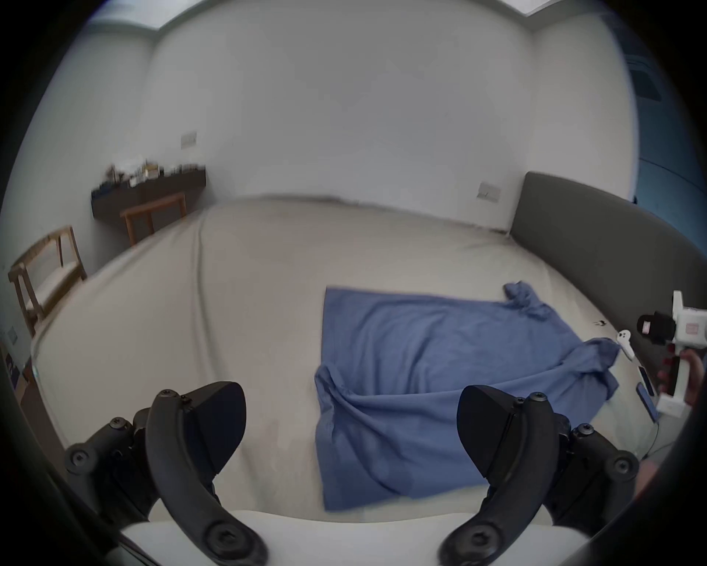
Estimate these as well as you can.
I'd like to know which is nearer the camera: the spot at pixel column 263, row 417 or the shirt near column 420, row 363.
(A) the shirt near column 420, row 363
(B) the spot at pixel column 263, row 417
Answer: B
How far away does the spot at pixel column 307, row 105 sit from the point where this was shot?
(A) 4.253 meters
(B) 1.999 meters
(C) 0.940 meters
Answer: C
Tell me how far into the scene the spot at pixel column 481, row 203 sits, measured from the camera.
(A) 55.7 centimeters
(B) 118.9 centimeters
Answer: B
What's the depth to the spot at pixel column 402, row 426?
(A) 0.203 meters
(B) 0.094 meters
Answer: A
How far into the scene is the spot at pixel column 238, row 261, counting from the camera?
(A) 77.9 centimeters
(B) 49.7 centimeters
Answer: B
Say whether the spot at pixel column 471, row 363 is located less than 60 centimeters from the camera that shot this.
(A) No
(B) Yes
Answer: B
